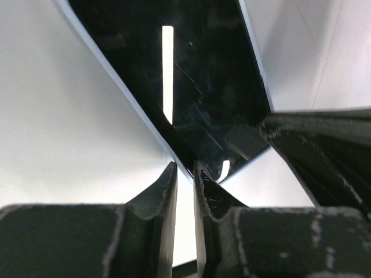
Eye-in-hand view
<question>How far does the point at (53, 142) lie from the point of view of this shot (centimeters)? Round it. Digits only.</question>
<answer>12</answer>
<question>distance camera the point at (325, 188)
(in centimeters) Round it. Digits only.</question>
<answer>12</answer>
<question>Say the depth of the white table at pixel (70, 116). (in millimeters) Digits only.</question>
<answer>117</answer>
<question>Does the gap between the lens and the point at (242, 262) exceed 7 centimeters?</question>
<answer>No.</answer>
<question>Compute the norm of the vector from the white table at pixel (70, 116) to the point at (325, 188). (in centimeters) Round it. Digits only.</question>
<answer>14</answer>
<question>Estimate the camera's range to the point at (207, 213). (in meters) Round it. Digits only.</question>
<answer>0.07</answer>
